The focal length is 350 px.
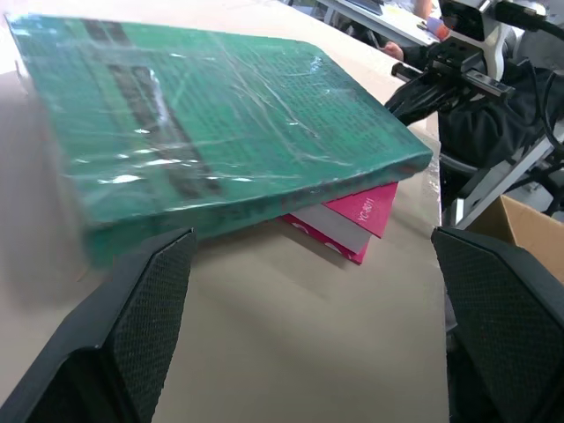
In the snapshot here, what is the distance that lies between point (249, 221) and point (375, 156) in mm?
111

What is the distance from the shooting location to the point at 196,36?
275 mm

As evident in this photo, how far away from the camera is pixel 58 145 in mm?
151

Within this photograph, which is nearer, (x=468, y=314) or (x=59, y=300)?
(x=468, y=314)

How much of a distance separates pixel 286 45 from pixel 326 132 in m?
0.136

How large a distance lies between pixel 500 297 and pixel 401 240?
196mm

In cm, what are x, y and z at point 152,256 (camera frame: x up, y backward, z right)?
(-0.9, -7.4, -2.7)

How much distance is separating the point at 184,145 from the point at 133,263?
0.117 m

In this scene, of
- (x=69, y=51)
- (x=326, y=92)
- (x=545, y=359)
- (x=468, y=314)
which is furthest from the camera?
(x=326, y=92)

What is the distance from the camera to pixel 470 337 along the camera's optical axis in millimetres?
83

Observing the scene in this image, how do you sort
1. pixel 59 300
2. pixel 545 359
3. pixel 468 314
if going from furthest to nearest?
pixel 59 300 → pixel 468 314 → pixel 545 359

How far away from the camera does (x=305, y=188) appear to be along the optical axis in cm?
19.4

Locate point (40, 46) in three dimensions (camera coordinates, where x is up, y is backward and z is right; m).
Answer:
(0.097, -0.198, -0.140)

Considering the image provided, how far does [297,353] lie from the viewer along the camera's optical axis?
16.4 centimetres

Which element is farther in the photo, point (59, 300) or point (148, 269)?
point (59, 300)

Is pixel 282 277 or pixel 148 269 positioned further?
pixel 282 277

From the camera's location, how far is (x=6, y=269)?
5.66 inches

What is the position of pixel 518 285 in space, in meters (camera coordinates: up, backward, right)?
(-0.014, -0.067, 0.046)

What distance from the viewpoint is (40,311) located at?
0.138 metres

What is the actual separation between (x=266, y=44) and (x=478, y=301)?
29.7cm

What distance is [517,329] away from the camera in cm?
6.7

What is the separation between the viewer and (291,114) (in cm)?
24.3

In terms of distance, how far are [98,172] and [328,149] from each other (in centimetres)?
13.8
